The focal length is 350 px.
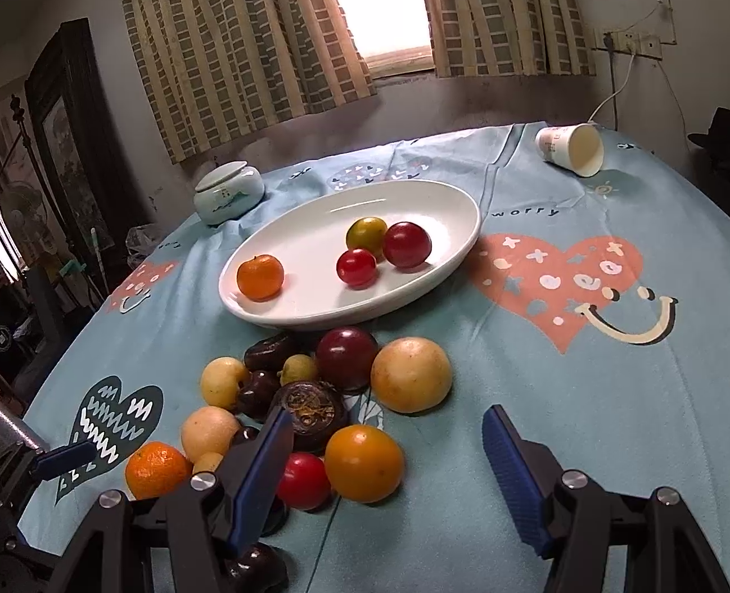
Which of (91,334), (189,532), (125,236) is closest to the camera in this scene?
(189,532)

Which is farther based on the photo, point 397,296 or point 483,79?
point 483,79

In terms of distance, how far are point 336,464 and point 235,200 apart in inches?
20.90

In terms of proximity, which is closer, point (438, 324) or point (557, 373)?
point (557, 373)

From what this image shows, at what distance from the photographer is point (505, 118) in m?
0.943

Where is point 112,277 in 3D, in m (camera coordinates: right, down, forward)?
(-1.327, -0.128, 1.462)

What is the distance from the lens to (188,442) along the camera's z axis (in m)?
0.183

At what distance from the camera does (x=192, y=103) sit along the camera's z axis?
3.331 feet

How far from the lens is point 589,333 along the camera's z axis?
0.612 feet

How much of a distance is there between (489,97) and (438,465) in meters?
1.100

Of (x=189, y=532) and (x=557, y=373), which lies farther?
(x=557, y=373)

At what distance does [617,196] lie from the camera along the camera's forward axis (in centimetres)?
30.0

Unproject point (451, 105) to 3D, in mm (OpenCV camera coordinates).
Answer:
(264, -619, 967)

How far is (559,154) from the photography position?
14.81 inches

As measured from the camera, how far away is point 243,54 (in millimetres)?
869

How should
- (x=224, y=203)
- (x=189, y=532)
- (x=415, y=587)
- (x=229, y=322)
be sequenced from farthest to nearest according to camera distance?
(x=224, y=203), (x=229, y=322), (x=415, y=587), (x=189, y=532)

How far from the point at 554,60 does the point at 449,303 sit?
895 mm

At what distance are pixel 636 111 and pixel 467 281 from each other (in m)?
1.096

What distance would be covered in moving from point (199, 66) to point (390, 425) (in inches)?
53.91

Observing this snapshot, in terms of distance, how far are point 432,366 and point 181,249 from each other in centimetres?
53.1

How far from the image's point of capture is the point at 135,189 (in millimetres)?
1423

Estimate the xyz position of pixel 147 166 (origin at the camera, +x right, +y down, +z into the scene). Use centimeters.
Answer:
(-105.1, -64.1, 134.4)

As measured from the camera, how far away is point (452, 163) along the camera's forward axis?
474mm
